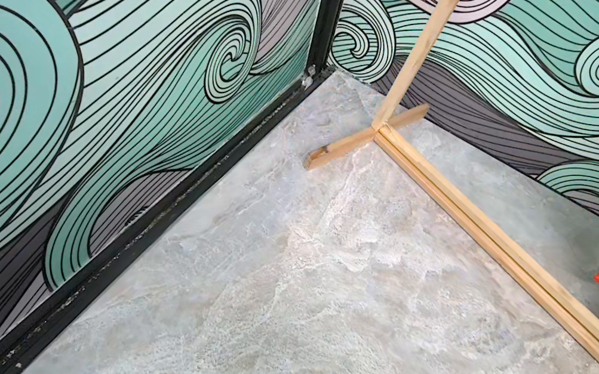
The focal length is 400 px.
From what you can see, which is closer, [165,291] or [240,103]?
[165,291]

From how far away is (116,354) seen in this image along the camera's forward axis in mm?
353

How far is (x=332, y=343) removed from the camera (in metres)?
0.391

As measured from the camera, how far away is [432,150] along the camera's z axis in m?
0.614

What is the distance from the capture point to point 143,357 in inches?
13.97

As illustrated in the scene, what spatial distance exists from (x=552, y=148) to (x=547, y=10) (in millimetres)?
217

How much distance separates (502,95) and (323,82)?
0.304 meters

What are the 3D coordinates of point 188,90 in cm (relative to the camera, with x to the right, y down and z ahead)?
(-11.8, -9.9, 45.8)

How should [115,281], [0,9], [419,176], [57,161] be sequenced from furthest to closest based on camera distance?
[419,176], [115,281], [57,161], [0,9]

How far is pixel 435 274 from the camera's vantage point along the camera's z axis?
1.527 feet

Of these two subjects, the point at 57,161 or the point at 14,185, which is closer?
the point at 14,185

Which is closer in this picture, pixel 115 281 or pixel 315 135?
pixel 115 281

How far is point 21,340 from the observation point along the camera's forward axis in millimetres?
389

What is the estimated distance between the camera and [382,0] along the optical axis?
664 millimetres

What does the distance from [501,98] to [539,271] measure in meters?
0.290

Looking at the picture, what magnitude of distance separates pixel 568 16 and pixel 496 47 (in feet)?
0.348

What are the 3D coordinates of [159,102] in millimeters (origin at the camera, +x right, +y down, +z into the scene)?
(-137, -80, 423)

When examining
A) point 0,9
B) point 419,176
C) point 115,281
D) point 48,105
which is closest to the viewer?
point 0,9

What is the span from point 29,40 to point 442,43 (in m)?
0.573

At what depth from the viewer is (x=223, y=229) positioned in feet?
1.466

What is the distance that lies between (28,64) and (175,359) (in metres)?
0.236

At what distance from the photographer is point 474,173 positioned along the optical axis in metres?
0.602

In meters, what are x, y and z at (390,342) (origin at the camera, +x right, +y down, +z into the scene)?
(0.095, 0.149, 0.402)
